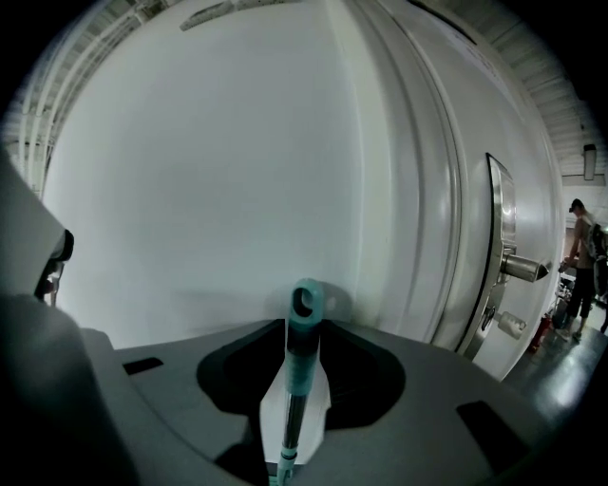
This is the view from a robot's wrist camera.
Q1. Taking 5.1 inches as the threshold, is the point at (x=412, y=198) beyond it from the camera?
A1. no

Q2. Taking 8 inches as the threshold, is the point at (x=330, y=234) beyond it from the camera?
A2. no

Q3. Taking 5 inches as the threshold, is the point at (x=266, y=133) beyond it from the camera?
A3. no

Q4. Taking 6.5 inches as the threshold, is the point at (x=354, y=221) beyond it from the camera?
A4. no

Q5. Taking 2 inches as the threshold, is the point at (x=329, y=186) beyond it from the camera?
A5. yes

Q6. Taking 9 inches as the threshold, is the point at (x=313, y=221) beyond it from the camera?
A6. no

